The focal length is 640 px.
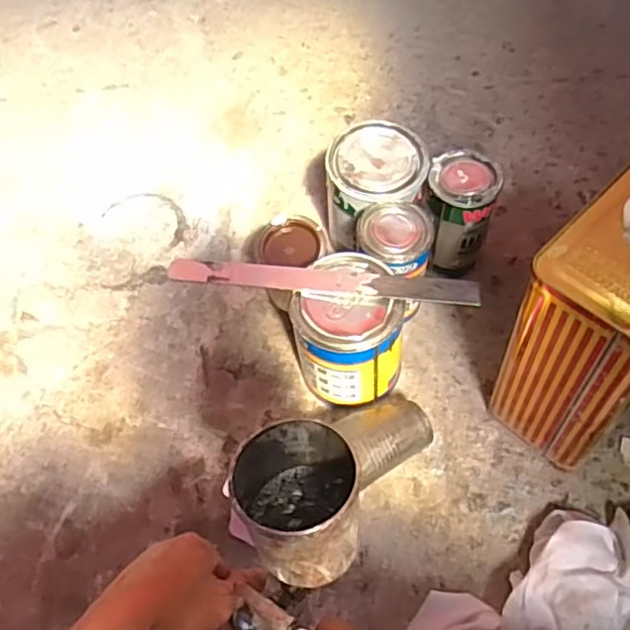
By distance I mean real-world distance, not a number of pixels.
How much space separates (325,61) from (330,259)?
430 millimetres

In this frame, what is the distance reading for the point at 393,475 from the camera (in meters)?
0.63

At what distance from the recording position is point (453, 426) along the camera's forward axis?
2.127 ft

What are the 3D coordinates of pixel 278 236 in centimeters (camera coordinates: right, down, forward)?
(-3.7, -8.2, 66.3)

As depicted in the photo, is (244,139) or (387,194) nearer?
(387,194)

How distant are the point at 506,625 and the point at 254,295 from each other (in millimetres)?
423

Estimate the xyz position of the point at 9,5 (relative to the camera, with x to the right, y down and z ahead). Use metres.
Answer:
(-0.492, -0.498, 1.028)

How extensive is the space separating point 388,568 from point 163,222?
0.48 m

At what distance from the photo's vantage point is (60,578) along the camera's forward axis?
602 millimetres

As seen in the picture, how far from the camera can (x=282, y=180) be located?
82.2 centimetres

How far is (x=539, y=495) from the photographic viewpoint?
604 millimetres

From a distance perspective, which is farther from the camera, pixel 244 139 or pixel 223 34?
pixel 223 34

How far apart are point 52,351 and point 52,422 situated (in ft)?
0.29

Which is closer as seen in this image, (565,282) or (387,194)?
(565,282)

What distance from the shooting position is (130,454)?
664 millimetres

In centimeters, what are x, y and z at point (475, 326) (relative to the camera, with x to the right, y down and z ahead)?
(17.7, 1.3, 70.4)

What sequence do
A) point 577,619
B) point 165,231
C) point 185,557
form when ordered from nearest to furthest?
1. point 185,557
2. point 577,619
3. point 165,231

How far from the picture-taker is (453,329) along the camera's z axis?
70.4cm

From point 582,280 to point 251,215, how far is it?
0.47 m

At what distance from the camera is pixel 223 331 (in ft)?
2.41

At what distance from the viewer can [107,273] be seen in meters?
0.77

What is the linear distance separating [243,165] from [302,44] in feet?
0.74

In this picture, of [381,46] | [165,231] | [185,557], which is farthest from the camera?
[381,46]
